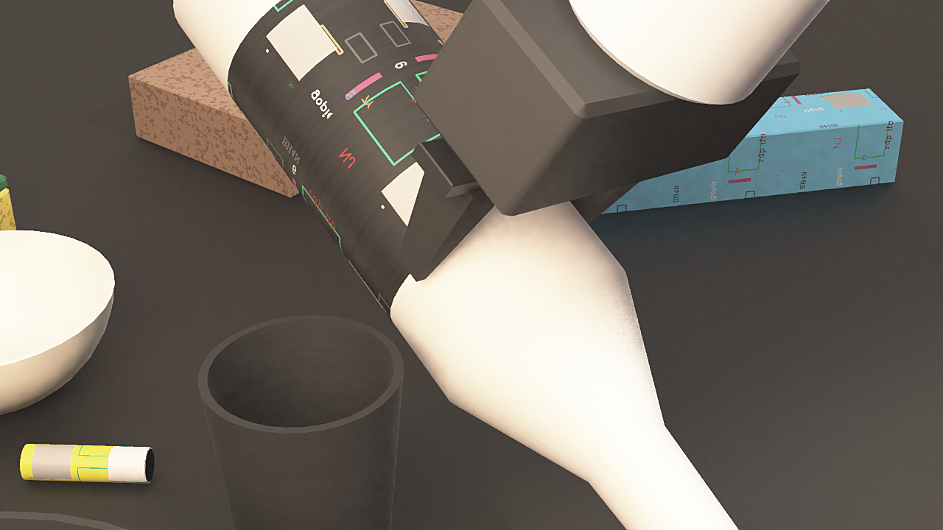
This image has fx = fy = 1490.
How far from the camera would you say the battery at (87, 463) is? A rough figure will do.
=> 58 centimetres
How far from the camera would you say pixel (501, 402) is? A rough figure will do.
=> 49 centimetres
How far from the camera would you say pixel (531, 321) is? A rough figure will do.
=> 48 centimetres
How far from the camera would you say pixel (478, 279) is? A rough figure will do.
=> 49 centimetres
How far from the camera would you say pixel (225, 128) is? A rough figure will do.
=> 80 centimetres
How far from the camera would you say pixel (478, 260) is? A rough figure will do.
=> 49 centimetres
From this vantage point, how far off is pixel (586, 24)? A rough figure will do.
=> 43 centimetres
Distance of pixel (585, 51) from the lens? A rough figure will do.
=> 43 centimetres
